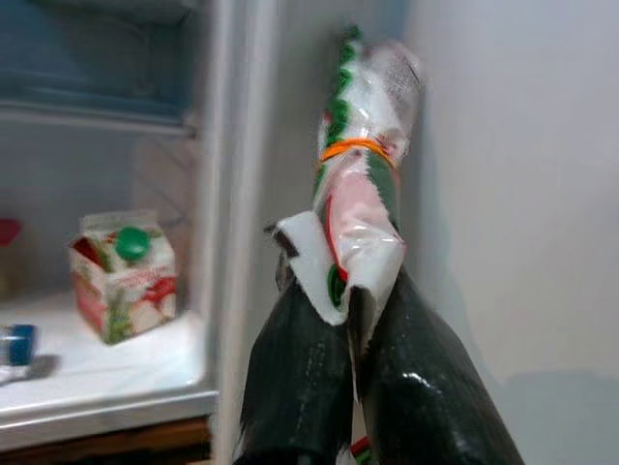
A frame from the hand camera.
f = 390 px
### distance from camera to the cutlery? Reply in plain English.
This photo doesn't show any cutlery.

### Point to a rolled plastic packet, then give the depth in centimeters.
(360, 185), 8.7 centimetres

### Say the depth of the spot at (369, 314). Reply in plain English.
Its depth is about 6.4 centimetres.

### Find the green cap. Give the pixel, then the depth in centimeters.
(132, 243), 34.1 centimetres

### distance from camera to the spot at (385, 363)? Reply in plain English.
It's about 6.1 centimetres away.

